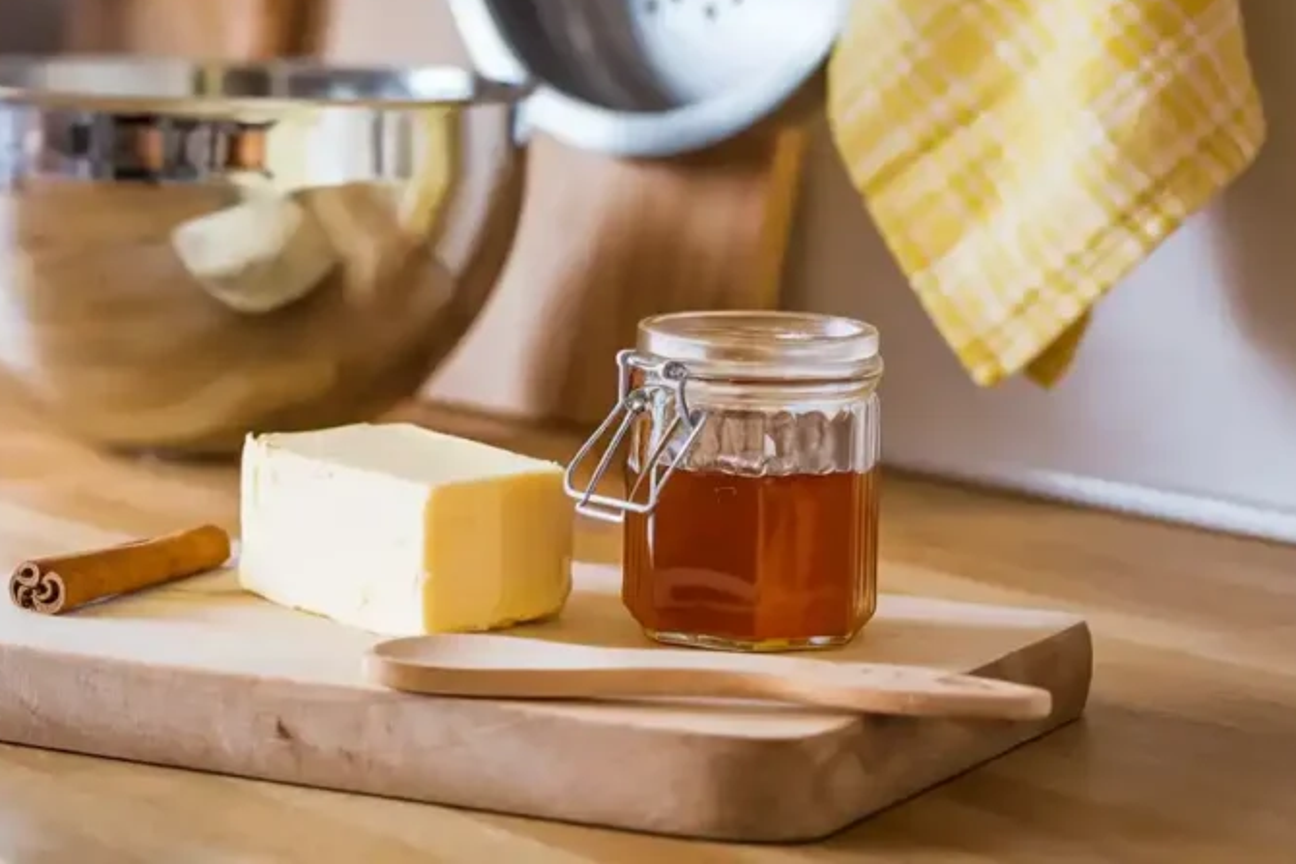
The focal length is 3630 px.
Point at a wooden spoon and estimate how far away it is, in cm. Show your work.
Position in the image: (691, 675)
Opposite edges: (364, 663), (1049, 698)
Size in pixels = √((1049 - 364)² + (698 - 663)²) = 686 px
True size ≈ 19.0 cm
Distance from the camera = focal length · true size / size in pixels = 3630 · 19.0 / 686 = 100.5 cm
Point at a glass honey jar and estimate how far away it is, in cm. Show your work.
Position in the image: (743, 478)
Opposite edges: (743, 314), (743, 648)
Size in pixels = 648 - 314 = 334 px
True size ≈ 9.9 cm
Distance from the camera = focal length · true size / size in pixels = 3630 · 9.9 / 334 = 107.6 cm
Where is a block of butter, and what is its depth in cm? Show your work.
Position in the image: (405, 528)
Opposite edges: (242, 509), (571, 551)
Size in pixels = √((571 - 242)² + (551 - 509)²) = 332 px
True size ≈ 9.8 cm
Distance from the camera = focal length · true size / size in pixels = 3630 · 9.8 / 332 = 107.2 cm
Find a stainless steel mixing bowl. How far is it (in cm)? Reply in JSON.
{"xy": [200, 236], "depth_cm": 133.3}
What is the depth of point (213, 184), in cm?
133.2
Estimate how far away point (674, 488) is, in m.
1.070
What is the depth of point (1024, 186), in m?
1.278
